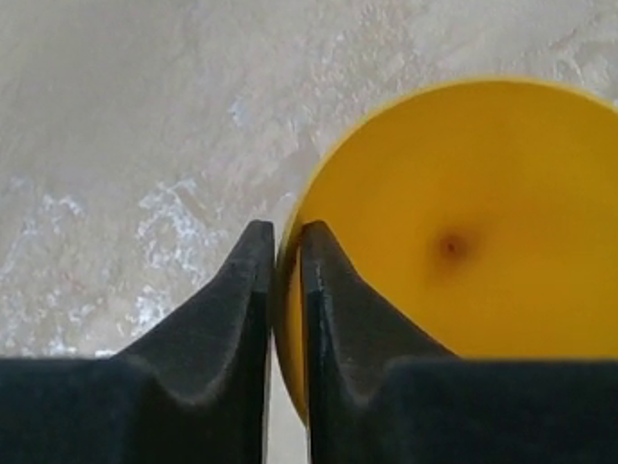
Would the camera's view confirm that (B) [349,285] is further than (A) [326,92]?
No

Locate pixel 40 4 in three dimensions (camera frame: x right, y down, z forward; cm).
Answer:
(-12.3, -10.4, 31.2)

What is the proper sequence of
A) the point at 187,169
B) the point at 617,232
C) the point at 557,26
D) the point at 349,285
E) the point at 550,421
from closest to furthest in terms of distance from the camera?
the point at 550,421
the point at 349,285
the point at 617,232
the point at 557,26
the point at 187,169

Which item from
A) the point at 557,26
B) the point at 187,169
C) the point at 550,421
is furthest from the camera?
the point at 187,169

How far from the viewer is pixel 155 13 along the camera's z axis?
0.30 metres

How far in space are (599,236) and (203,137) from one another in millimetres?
185

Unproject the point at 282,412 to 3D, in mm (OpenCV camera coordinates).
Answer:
(-11, 77, 311)

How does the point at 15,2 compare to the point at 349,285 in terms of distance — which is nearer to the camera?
the point at 349,285

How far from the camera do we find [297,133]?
29.8 cm

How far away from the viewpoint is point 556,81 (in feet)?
0.92

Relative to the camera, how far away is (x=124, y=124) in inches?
12.20

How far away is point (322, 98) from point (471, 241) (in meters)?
0.14

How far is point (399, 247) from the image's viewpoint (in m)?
0.17

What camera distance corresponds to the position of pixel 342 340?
8.7 cm

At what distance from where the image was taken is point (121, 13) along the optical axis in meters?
0.31

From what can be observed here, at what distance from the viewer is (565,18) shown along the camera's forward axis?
276mm

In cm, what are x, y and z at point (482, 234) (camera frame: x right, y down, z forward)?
(4.2, 0.0, 17.5)

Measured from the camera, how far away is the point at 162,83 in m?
0.30

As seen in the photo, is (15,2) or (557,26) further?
(15,2)

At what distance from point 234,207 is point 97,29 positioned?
102 millimetres

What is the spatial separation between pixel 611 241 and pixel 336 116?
15.3 cm

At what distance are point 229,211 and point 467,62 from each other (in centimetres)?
11.8

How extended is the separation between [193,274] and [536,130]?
185 mm
